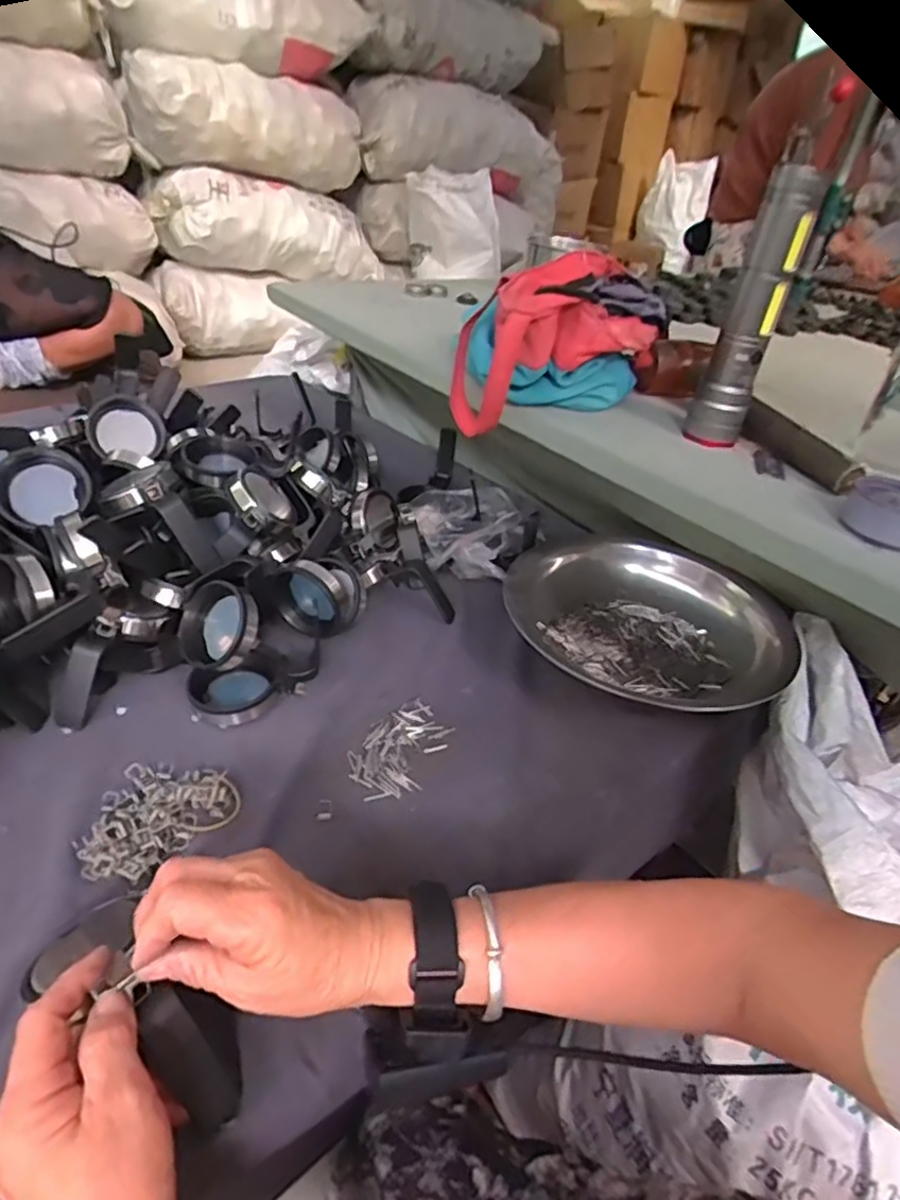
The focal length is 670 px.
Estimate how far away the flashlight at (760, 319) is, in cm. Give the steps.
Edge pixels: (805, 163), (703, 446)
Physical size ≈ 26.0 cm
Size in pixels = √((805 − 703)² + (446 − 163)²) = 301 px
Distance = focal length × physical size ÷ size in pixels = 670 × 26.0 ÷ 301 = 57.9 cm
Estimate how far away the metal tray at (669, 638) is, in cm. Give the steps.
Edge pixels: (504, 580), (797, 668)
Physical size ≈ 30.2 cm
Size in pixels = √((797 − 504)² + (668 − 580)²) = 306 px
Distance = focal length × physical size ÷ size in pixels = 670 × 30.2 ÷ 306 = 66.1 cm
